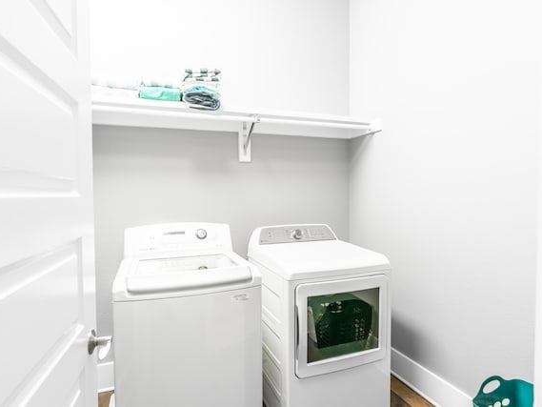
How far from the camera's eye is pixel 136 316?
114 cm

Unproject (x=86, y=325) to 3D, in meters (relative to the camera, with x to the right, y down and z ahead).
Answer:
(-0.49, 0.32, 0.75)

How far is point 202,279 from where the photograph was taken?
1.23 metres

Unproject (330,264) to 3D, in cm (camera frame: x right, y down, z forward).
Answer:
(29, 30, 141)

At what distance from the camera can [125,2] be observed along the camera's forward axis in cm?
174

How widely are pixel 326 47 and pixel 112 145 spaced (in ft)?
5.67

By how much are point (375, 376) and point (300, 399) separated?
424 mm

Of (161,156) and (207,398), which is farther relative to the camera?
(161,156)

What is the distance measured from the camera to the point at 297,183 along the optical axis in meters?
2.21

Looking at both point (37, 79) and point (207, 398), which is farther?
point (207, 398)

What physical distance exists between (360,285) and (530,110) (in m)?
1.04

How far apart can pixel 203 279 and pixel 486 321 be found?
1.36 metres

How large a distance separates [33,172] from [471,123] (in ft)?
5.67

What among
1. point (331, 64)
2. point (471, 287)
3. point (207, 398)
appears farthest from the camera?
point (331, 64)

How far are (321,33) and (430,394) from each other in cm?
251

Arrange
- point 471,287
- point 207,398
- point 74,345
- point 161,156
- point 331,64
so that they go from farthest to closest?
point 331,64
point 161,156
point 471,287
point 207,398
point 74,345

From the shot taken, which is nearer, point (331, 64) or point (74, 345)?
point (74, 345)

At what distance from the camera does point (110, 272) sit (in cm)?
179

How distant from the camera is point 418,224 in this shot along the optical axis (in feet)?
5.74

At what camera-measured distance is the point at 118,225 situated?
1.79m

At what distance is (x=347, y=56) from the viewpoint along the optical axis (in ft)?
7.62

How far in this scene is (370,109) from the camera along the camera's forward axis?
6.95 ft

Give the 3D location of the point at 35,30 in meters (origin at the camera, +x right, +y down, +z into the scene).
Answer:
(-0.41, -0.31, 0.49)
